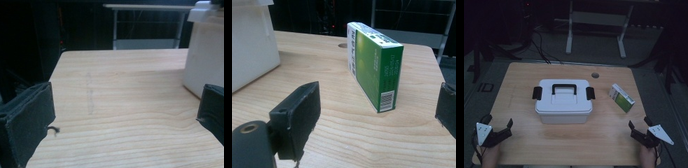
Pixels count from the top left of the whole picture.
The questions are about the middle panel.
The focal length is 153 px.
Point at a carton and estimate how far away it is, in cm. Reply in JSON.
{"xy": [372, 66], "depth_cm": 18.6}
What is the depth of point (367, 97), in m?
0.231
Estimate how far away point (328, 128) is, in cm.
18.1
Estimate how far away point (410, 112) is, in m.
0.210
